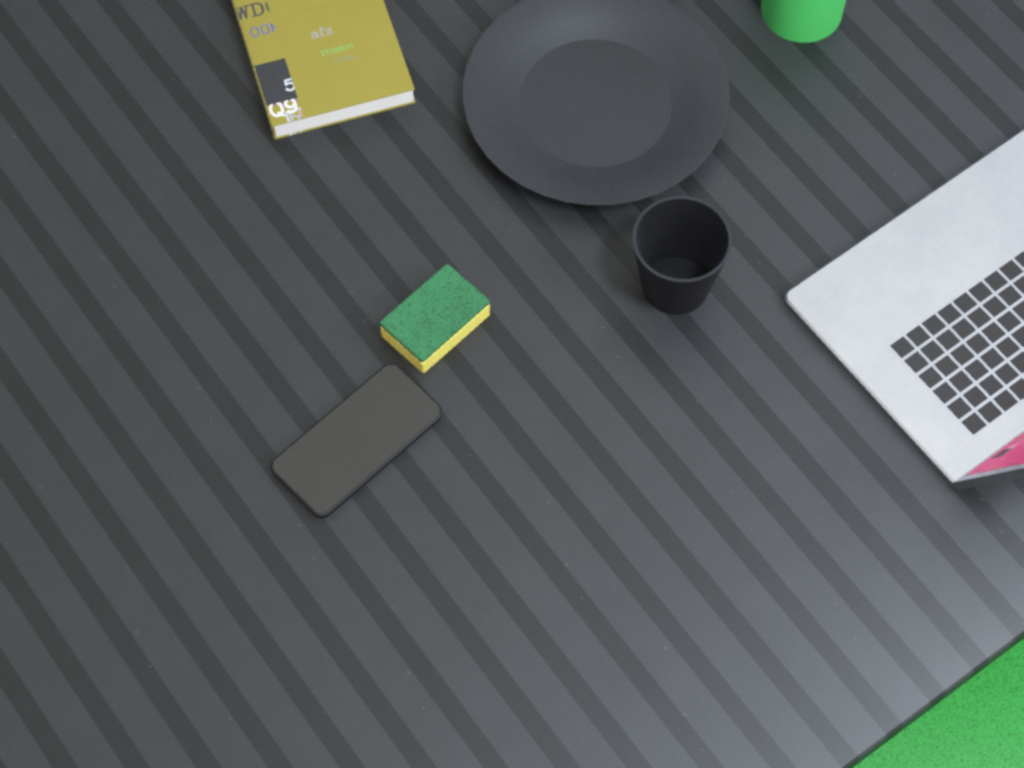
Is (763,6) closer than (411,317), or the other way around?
(411,317)

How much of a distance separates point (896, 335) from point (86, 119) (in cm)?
79.5

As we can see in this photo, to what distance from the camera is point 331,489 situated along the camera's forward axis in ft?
5.84

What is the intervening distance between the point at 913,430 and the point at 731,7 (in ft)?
1.60

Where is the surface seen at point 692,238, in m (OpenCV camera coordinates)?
(0.165, -0.133, 1.862)

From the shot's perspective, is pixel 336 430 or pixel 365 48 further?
pixel 365 48

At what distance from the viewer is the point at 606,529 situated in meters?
1.77

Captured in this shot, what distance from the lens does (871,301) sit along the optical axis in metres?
1.86

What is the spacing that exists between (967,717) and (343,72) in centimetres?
107.7

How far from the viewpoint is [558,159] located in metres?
1.94

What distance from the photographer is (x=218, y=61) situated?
199.1cm

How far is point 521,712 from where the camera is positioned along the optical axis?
5.579 feet

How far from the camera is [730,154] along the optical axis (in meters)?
1.94

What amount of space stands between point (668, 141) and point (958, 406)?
0.38 m

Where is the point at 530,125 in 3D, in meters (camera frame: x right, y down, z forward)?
(0.018, -0.248, 1.953)

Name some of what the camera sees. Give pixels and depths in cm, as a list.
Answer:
- phone (356, 440): 180.2 cm
- sponge (435, 318): 183.4 cm

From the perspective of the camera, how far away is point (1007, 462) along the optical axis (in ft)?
5.62
